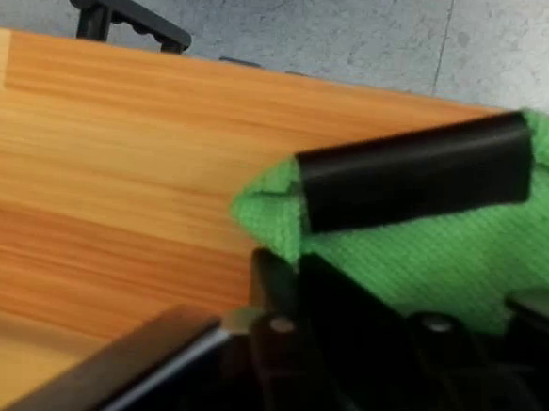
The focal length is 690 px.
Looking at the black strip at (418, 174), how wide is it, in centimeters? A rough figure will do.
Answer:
2 centimeters
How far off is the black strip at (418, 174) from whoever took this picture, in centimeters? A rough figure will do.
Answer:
16 centimeters
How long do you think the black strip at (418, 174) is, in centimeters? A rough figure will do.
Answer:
5 centimeters
